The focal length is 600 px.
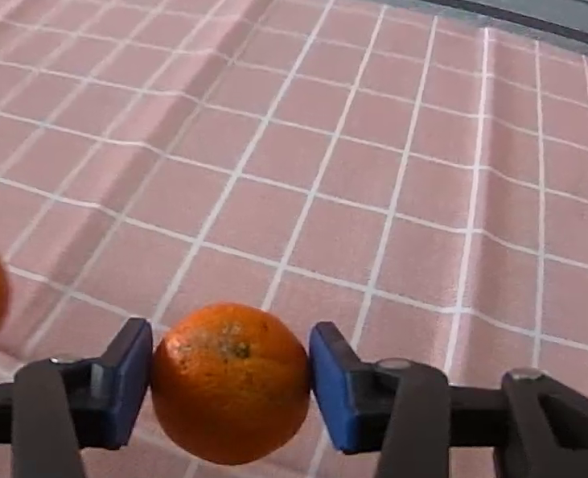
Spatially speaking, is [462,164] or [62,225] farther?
[462,164]

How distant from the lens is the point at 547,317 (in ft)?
0.790

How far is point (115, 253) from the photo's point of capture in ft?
0.821

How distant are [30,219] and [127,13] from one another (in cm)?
19.6

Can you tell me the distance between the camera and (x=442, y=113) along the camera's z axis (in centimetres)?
32.9

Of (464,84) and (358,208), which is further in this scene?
(464,84)

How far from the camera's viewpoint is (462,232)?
270 mm

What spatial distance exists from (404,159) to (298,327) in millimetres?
114

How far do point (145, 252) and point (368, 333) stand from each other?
9.9 centimetres

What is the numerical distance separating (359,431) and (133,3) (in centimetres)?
38.1

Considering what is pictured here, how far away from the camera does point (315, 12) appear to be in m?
0.395

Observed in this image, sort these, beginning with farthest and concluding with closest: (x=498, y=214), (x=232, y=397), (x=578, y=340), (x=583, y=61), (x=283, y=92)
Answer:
(x=583, y=61) → (x=283, y=92) → (x=498, y=214) → (x=578, y=340) → (x=232, y=397)

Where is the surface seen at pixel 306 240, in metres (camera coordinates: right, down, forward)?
(0.006, 0.001, 0.262)

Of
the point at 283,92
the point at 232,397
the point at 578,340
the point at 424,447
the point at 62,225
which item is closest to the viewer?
the point at 424,447

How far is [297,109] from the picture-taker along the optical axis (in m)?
0.322

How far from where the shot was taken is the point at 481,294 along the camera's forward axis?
0.245 metres

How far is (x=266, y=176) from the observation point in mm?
287

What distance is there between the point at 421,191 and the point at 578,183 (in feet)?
0.305

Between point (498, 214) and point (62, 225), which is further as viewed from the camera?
point (498, 214)

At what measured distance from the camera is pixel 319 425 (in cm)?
20.6

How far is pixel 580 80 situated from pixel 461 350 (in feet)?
0.786

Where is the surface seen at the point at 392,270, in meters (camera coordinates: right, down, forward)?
(0.042, 0.014, 0.254)

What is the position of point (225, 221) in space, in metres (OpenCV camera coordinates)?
(-0.030, -0.008, 0.266)
